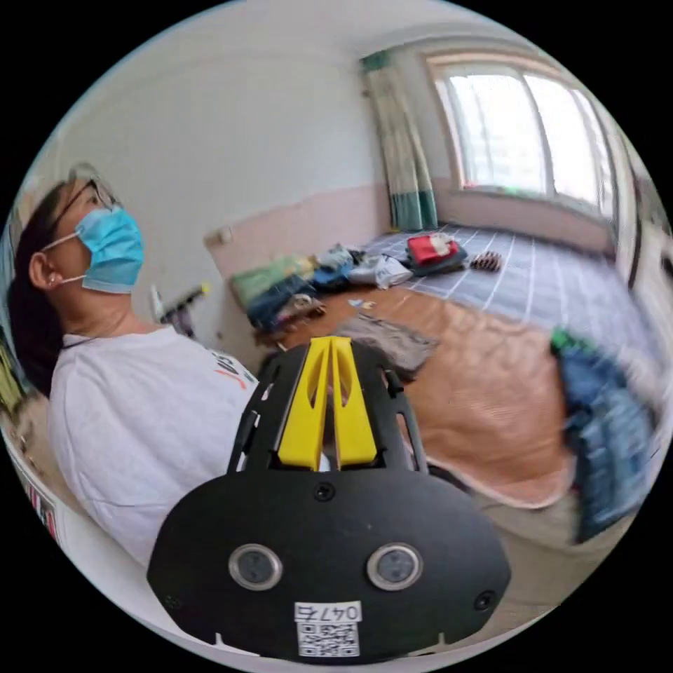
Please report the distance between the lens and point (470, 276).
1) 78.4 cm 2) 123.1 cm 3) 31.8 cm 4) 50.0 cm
2
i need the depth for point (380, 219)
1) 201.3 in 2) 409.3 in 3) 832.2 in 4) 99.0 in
4
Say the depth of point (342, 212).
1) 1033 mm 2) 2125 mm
2
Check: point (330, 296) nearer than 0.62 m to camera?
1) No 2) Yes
1
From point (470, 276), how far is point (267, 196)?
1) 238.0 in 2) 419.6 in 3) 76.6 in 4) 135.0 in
3
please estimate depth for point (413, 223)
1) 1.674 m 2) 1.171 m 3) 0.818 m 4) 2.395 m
4
